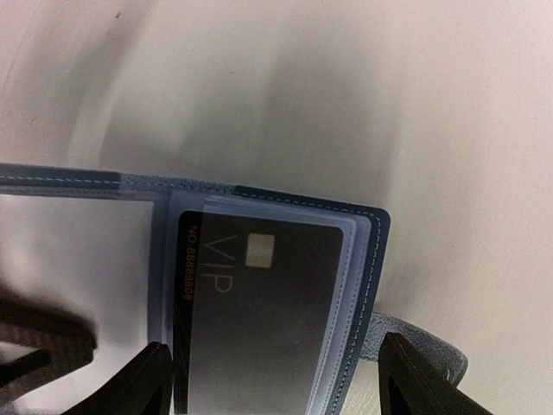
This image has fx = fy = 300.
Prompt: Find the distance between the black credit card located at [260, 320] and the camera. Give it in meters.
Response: About 0.103 metres

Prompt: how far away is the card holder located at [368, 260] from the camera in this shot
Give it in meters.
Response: About 0.107 metres

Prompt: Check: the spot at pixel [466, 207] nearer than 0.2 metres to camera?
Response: Yes

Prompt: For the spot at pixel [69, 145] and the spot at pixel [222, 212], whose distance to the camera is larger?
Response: The spot at pixel [69, 145]

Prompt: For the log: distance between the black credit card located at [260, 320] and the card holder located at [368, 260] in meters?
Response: About 0.046 metres

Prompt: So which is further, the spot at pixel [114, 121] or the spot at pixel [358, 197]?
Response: The spot at pixel [114, 121]

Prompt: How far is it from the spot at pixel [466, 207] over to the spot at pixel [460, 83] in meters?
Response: About 0.055 metres

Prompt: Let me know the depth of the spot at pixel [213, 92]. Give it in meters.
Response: About 0.126 metres

